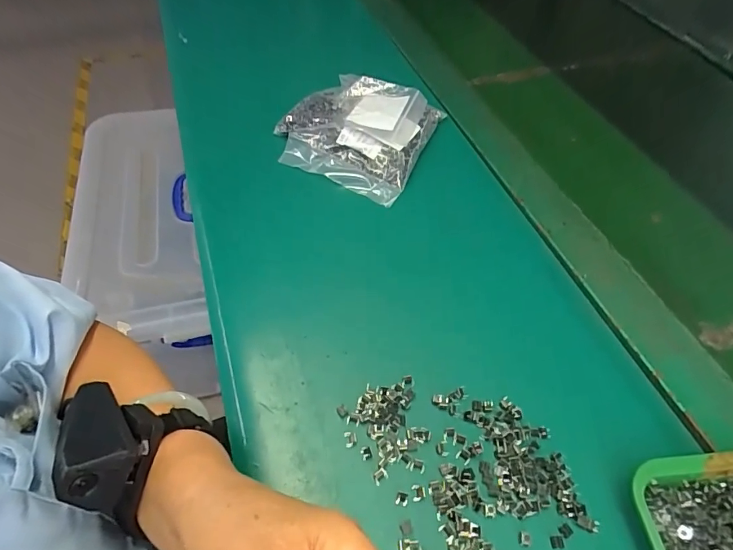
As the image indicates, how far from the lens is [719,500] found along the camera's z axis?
266 millimetres

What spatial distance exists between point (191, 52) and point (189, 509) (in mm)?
796

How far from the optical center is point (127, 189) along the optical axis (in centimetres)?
90.4

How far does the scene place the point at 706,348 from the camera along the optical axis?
1.179 ft

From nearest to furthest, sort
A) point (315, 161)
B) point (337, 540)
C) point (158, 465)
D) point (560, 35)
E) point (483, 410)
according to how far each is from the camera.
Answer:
point (337, 540) → point (158, 465) → point (483, 410) → point (315, 161) → point (560, 35)

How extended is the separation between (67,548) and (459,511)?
20.7 centimetres

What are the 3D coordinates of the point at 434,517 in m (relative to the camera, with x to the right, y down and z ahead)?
(0.041, 0.145, 0.263)

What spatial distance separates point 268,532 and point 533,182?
39.3cm

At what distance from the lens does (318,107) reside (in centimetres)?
47.3

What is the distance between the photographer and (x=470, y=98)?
0.636 meters

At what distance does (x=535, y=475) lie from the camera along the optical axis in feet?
0.922

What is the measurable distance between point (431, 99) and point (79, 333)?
458 mm

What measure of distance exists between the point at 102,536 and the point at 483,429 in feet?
0.753

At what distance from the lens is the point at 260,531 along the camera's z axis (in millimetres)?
187

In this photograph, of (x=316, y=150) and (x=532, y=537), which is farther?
(x=316, y=150)

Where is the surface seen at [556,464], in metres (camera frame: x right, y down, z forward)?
(0.124, 0.123, 0.287)

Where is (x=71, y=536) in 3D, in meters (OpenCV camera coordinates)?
(-0.143, 0.127, 0.214)

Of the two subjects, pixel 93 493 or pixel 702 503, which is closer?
pixel 93 493

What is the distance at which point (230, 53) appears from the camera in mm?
761

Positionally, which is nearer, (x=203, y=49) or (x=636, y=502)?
(x=636, y=502)

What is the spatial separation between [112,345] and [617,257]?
435 millimetres

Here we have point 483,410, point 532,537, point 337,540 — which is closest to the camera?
point 337,540

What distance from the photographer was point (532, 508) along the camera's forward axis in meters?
0.270
